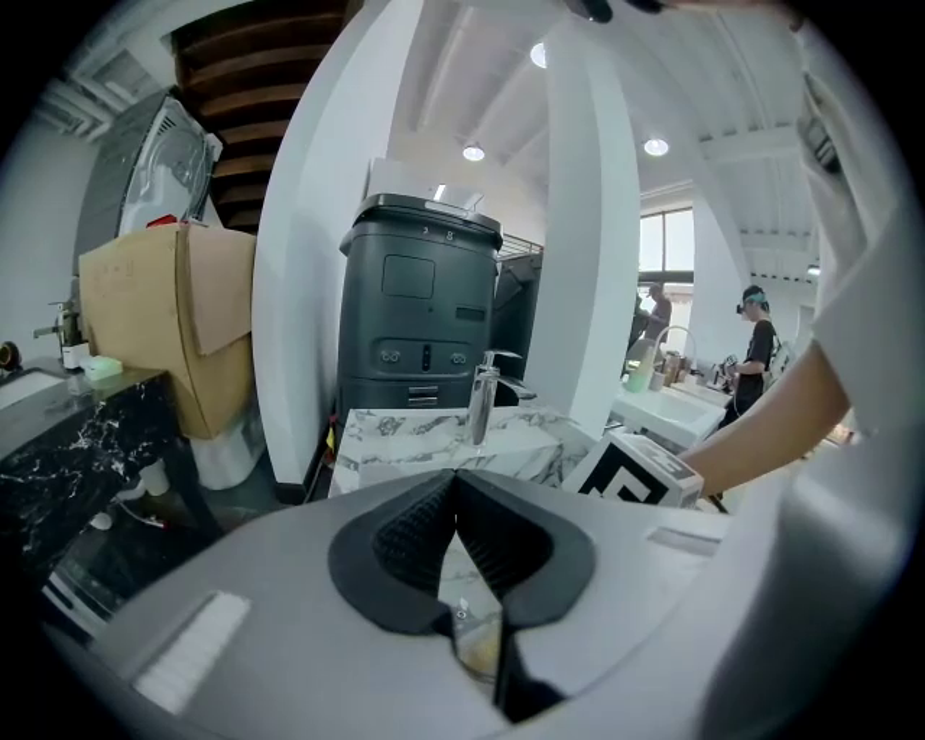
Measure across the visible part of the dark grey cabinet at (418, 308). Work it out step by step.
Real span ~ 50.5 cm
Edge pixels: (343, 306), (492, 311)
Span in pixels = sqrt((492 - 343)**2 + (311 - 306)**2) = 149 px
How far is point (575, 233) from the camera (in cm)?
52.2
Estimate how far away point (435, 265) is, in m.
0.646
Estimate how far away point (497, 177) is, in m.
4.084
